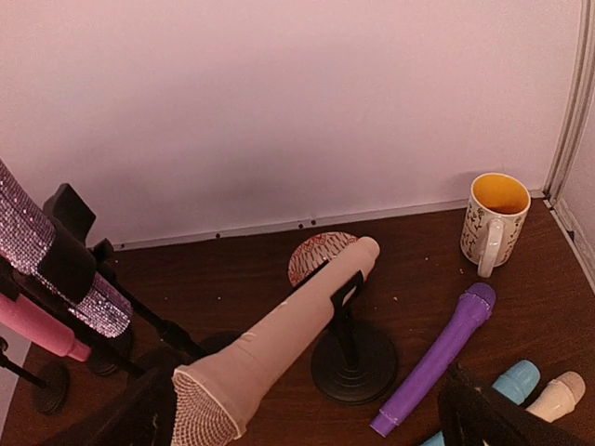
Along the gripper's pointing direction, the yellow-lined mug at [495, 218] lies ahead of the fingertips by 260 millimeters.
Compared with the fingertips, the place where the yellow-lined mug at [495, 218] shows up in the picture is higher.
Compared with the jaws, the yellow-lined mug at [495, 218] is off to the right.
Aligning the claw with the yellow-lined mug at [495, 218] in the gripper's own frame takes 243 millimeters to the right and 51 millimeters down.
